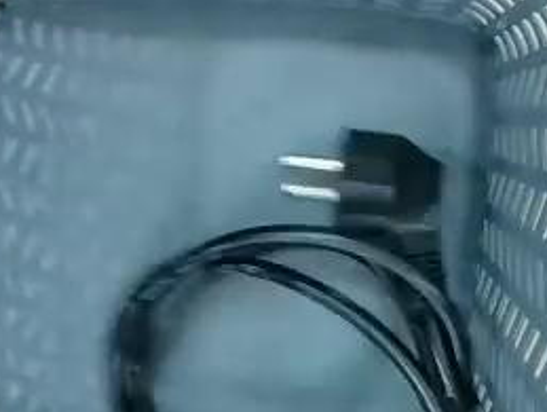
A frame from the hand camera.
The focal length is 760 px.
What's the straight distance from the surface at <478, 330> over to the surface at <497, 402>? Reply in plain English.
Between the surface at <478, 330> and the surface at <497, 402>, the distance is 4.8 cm.
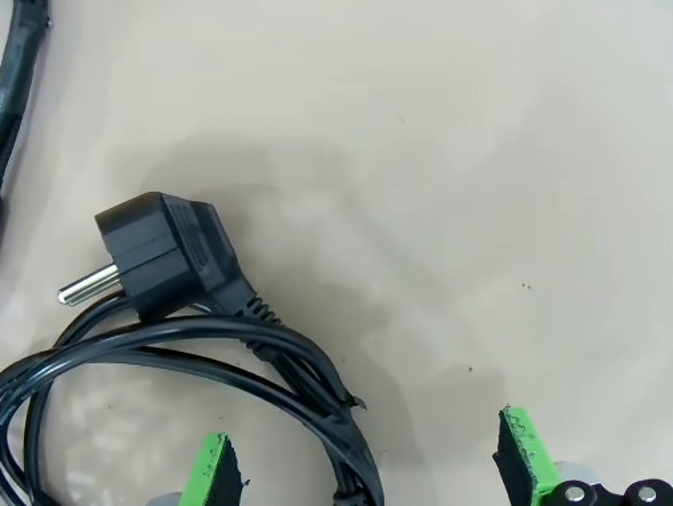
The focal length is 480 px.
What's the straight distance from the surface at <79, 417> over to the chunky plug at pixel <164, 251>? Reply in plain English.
Between the surface at <79, 417> and the chunky plug at pixel <164, 251>, the distance is 9.1 cm.
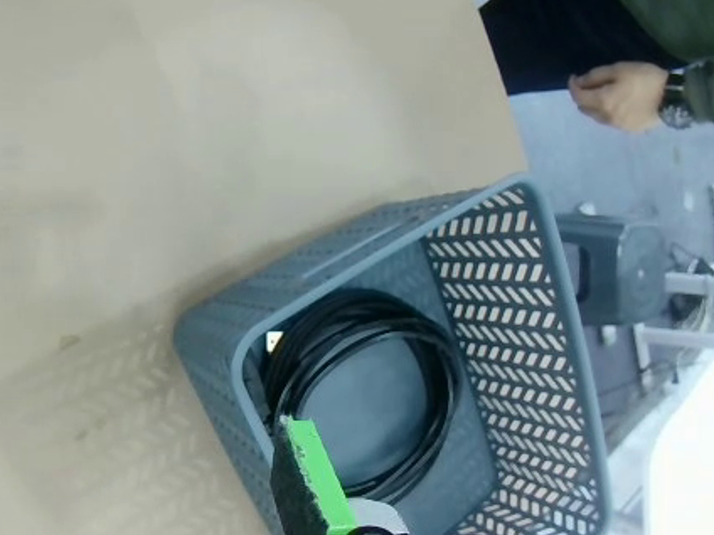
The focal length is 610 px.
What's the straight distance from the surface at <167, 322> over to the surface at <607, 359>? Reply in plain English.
Between the surface at <167, 322> and the surface at <607, 359>, the distance is 153.6 cm.
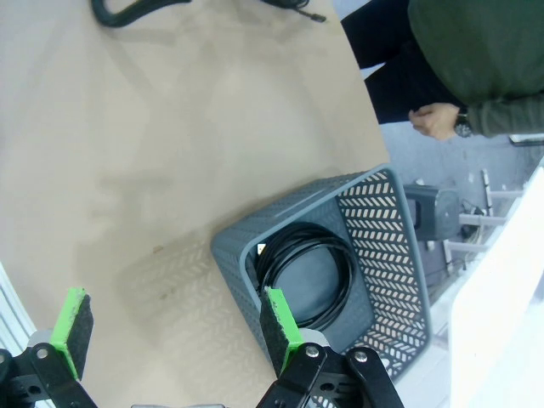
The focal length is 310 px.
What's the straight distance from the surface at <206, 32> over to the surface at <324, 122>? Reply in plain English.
Between the surface at <206, 32> and the surface at <324, 122>, the distance is 20.4 cm.
